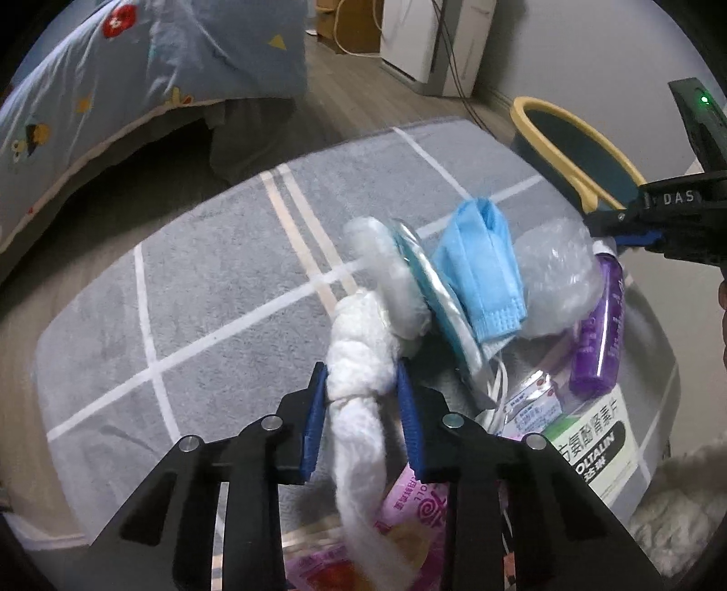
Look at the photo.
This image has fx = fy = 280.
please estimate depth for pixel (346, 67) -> about 87 centimeters
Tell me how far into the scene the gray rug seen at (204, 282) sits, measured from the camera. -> about 16 centimeters
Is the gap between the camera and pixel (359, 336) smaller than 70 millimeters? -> no
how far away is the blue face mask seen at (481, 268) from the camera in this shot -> about 12 centimeters
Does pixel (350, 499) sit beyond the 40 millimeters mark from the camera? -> yes
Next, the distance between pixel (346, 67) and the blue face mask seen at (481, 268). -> about 123 centimeters
